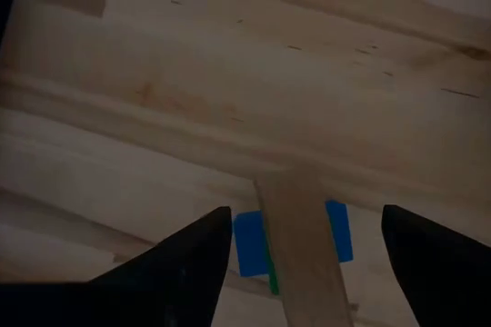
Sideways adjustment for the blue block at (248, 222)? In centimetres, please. 2.8 to the left
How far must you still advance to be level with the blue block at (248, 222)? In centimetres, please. 4.2
